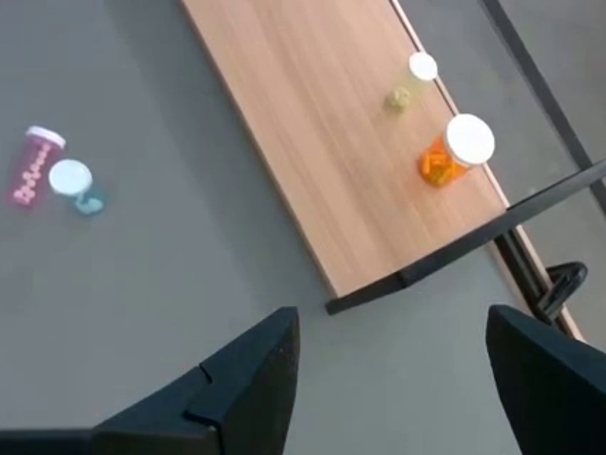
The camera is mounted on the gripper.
Does the direction the gripper faces take it within 5 centimetres of the orange bottle at x=463, y=148?
=> no
Estimate how far from the lens the pink bottle at x=44, y=142 is. Roughly is fine.
=> Around 38 centimetres.
Is the gripper more to the left than the pink bottle at x=44, y=142 is?
=> no
find the forward offset of the orange bottle at x=463, y=148 from the fingertips along the gripper's axis
Roughly is fine.
=> 29 centimetres or so.
